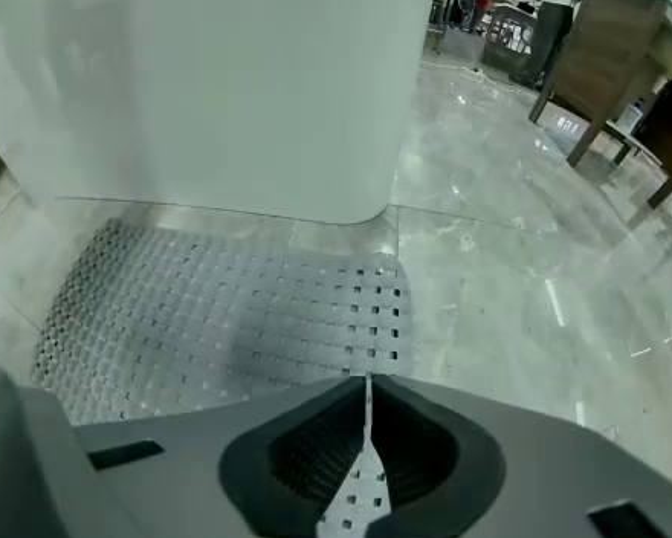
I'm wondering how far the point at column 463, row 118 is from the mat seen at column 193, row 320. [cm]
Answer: 98.3 centimeters
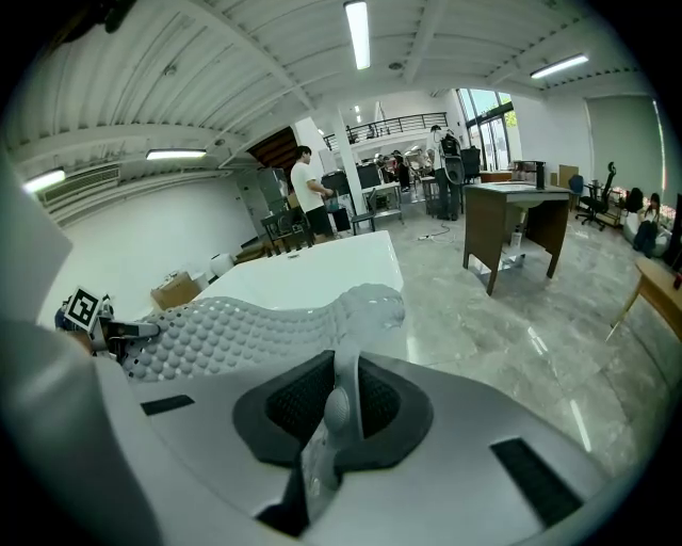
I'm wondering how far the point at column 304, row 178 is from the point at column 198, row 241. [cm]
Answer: 304.4 centimeters
